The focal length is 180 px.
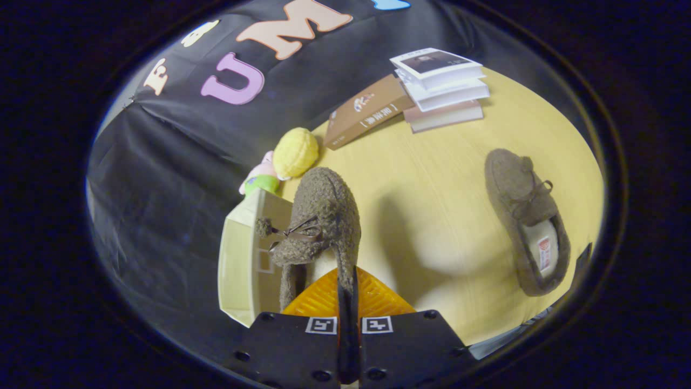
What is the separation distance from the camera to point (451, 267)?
8.10 inches

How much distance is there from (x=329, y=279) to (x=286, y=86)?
81.1cm

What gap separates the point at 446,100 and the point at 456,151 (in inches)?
4.91

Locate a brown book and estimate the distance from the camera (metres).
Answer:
[367,111], 0.370 metres

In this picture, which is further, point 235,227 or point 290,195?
point 290,195

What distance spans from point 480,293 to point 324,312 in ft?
0.741

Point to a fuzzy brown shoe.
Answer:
(319, 219)

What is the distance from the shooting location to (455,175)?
0.251 metres

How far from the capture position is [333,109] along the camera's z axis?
28.23 inches

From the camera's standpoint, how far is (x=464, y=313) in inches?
6.35

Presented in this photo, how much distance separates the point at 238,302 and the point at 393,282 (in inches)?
13.70

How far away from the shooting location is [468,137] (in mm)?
255

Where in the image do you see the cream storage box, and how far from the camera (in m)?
(243, 265), 0.349 m

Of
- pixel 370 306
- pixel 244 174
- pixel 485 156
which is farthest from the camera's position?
pixel 244 174

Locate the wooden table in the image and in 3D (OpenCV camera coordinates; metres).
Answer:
(432, 179), at (0.139, -0.043, 0.277)

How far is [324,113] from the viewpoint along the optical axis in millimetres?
730

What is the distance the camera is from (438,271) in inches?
8.50

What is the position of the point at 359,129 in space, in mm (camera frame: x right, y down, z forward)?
(22, -201, 403)

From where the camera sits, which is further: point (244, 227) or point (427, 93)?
point (244, 227)

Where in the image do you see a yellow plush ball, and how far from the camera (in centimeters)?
(295,152), 45.5 centimeters

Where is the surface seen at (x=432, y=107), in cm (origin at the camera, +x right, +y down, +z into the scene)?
(16.6, -21.6, 28.2)

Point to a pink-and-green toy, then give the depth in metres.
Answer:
(260, 175), 0.538 metres

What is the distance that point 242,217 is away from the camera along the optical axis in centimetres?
37.3
